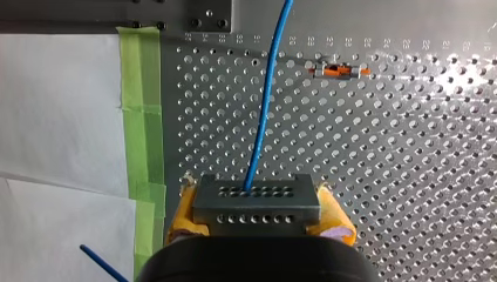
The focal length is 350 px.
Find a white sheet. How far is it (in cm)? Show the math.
Pixel: (62, 132)
Endpoints: (63, 35), (63, 185)
Span in pixels = 185 - 35 = 150 px
Physical span ≈ 19.6 cm
Depth = focal length · physical span / span in pixels = 350 · 19.6 / 150 = 45.7 cm
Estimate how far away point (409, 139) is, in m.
0.400
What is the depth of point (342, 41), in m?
0.385
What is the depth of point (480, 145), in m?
0.391
